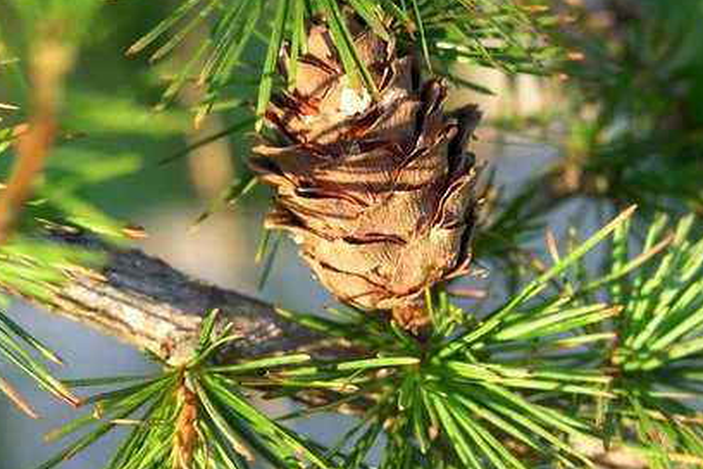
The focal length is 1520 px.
> The brown larch cone at (373, 176) — how wide is it in reality in m?
0.021 m
> How long is the brown larch cone at (373, 176) please in m?
0.032 m
> What's the distance to the brown larch cone at (373, 176) from the camera position in m?
0.153 m
